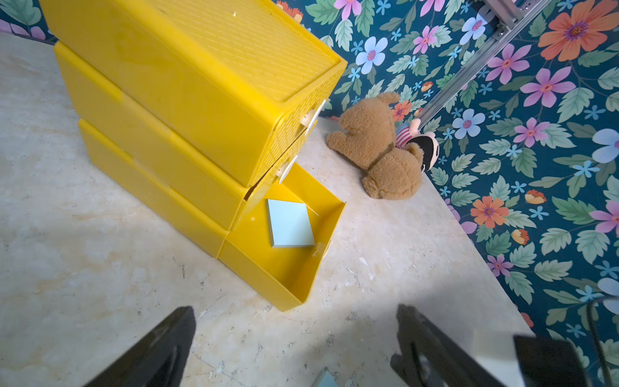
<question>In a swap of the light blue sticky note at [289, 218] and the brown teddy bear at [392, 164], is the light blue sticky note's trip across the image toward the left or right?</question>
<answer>Right.</answer>
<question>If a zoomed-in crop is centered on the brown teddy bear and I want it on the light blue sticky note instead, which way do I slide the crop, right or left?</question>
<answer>Left.</answer>
